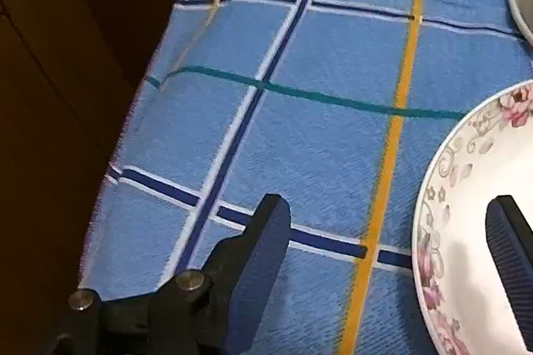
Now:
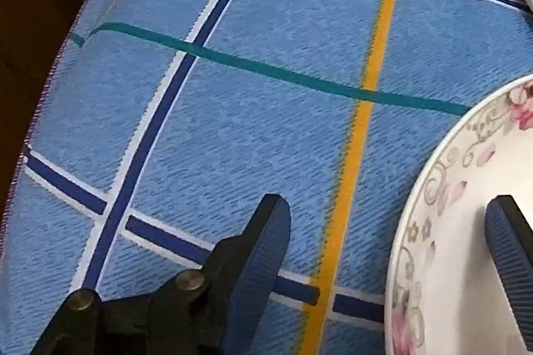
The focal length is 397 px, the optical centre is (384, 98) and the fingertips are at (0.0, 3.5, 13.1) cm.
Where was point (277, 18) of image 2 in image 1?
[325, 58]
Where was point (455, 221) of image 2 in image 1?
[466, 190]
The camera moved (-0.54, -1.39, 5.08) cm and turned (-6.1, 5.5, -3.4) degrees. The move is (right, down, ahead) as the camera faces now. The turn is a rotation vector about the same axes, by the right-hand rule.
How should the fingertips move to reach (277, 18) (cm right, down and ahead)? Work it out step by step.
Match in image 1: (325, 58)
Lens distortion: too large to triangulate
Estimated depth ≈ 17.2 cm
Right of the camera ≈ -4.8 cm
Down from the camera ≈ -3.6 cm
From the fingertips = (right, down, depth) - fingertips = (-4.8, -3.6, 17.2) - (0.0, 3.5, 13.1) = (-4.8, -7.1, 4.1) cm
Would the fingertips close on that exact spot? no
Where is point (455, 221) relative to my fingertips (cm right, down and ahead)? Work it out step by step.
Match in image 1: (466, 190)
Lens distortion: small
Without the rotation = (466, 190) rotated by (6.1, -5.5, 3.4) degrees = (422, 149)
Shift in y = 149 - 221 = -72 px
Pixels from centre = 149 - 98 = 51 px
Depth = (focal length × move down - pixels from centre × move ahead) / shift = (397 × (-1.39) - 51 × 5.08) / (-72) = (-551.83 - 259.08) / (-72) = -810.91 / (-72) = 11.3 cm
Right of the camera ≈ 2.1 cm
Down from the camera ≈ 3.7 cm
From the fingertips = (right, down, depth) - fingertips = (2.1, 3.7, 11.3) - (0.0, 3.5, 13.1) = (2.1, 0.2, -1.8) cm
Would the fingertips close on that exact spot? maybe
